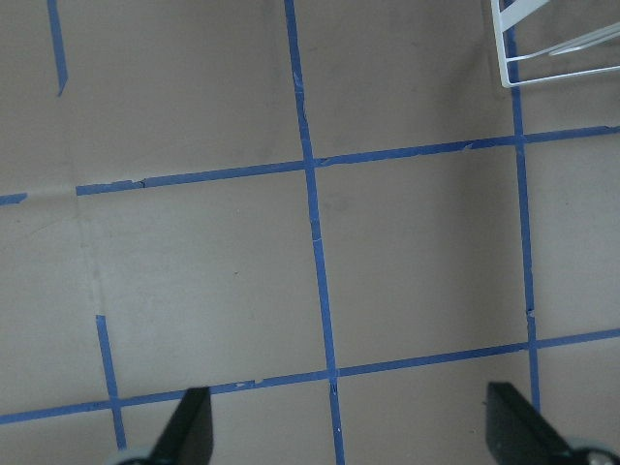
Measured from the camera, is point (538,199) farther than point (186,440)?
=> Yes.
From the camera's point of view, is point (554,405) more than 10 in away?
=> Yes.
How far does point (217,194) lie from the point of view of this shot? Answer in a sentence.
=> The depth of point (217,194) is 19.3 in.
